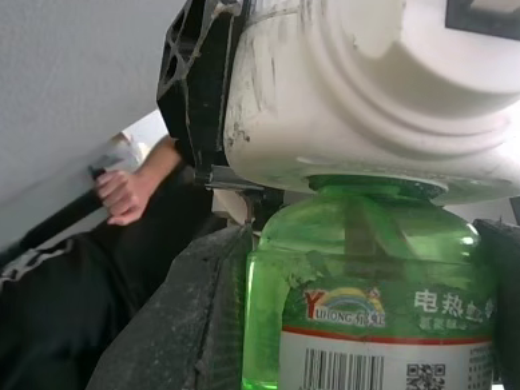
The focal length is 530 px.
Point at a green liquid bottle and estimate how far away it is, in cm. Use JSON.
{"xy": [372, 313], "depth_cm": 7.8}
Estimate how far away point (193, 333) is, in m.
0.07
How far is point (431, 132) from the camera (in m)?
0.07
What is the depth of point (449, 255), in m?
0.08
